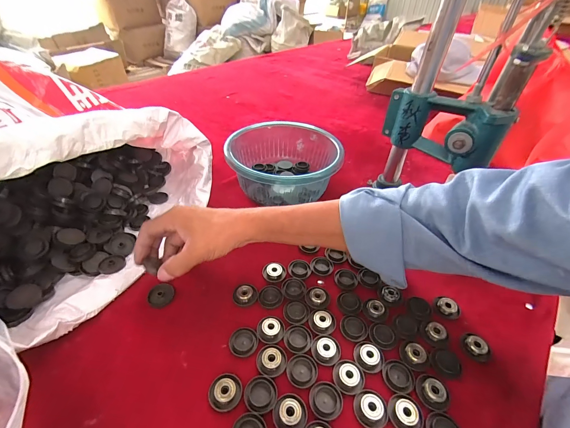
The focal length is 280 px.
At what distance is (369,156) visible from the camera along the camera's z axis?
0.69 metres

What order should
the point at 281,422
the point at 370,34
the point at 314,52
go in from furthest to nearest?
the point at 314,52, the point at 370,34, the point at 281,422

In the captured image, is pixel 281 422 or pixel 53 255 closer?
pixel 281 422

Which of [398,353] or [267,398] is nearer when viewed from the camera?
[267,398]

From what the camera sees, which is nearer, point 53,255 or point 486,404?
point 486,404

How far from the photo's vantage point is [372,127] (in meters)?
0.81

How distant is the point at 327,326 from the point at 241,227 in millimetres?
160

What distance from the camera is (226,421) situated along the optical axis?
27.1cm

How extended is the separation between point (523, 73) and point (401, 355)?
35.7 centimetres

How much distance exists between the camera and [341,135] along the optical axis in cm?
75.8

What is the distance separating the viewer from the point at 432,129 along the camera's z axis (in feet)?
2.26

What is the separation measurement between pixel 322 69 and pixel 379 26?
37.2cm

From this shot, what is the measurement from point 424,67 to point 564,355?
602mm

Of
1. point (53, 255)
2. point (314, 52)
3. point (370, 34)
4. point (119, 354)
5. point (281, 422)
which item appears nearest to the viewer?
point (281, 422)

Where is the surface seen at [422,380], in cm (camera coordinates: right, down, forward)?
(14.9, 18.0, 30.1)

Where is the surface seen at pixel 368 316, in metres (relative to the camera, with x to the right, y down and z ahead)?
(0.107, 0.132, 0.357)

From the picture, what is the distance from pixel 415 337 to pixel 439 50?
0.37 m

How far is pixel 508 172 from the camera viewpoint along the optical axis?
11.29 inches

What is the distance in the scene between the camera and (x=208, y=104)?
884mm

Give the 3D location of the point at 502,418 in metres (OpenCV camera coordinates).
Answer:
(0.219, 0.206, 0.280)

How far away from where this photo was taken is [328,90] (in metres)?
1.03

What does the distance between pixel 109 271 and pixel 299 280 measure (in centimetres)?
25.7

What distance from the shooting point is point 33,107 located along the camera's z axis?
0.47 meters
